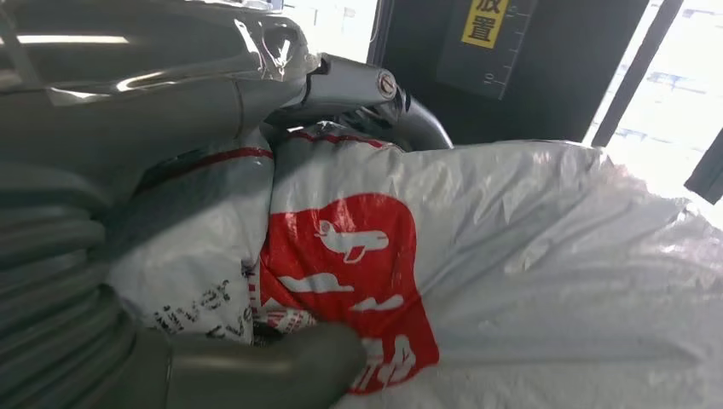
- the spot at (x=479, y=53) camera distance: 8.7 in
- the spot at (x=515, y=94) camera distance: 8.5 in
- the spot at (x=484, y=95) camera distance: 9.0 in
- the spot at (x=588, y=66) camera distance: 7.5 in
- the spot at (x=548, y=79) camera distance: 8.0 in
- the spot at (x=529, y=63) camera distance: 8.1 in
